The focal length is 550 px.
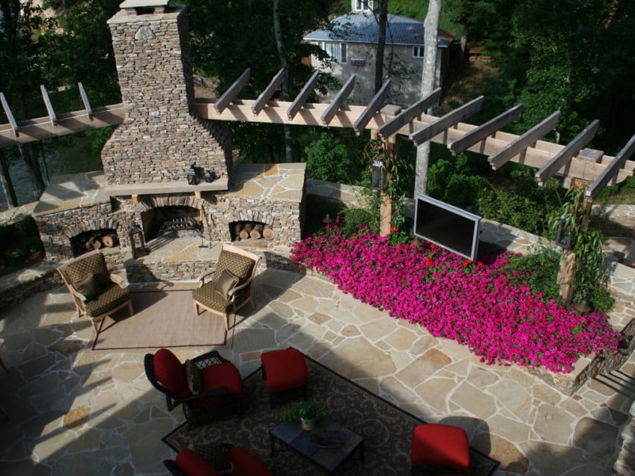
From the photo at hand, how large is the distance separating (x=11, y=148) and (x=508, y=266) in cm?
1447

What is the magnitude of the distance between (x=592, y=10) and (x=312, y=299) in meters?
14.0

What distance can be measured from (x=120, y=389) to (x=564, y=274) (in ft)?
23.5

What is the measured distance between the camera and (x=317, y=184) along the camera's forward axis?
41.8 ft

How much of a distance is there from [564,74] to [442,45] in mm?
8834

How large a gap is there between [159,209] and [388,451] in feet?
24.1

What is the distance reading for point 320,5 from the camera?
15.2 m

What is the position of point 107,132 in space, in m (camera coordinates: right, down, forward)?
(-6.22, -3.14, 16.19)

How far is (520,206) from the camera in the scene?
39.1 feet

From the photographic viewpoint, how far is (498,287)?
30.8ft

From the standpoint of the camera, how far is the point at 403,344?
9.20m

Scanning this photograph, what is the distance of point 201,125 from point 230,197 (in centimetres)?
152

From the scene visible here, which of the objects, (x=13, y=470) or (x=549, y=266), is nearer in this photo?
(x=13, y=470)

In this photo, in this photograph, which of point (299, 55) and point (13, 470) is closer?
point (13, 470)

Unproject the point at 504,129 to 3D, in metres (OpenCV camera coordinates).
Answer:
(7.23, -4.22, 21.55)

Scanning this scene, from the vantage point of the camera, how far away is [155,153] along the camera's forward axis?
1079cm

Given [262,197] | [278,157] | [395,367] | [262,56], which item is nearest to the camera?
[395,367]

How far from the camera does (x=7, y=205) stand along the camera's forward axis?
17.5 meters

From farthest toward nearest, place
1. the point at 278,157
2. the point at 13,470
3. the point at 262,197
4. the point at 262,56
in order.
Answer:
the point at 278,157, the point at 262,56, the point at 262,197, the point at 13,470

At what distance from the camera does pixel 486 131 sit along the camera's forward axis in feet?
28.8

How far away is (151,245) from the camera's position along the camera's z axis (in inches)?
448

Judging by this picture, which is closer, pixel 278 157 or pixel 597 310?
pixel 597 310

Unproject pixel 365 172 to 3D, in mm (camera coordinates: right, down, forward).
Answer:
(927, -1283, 10820)
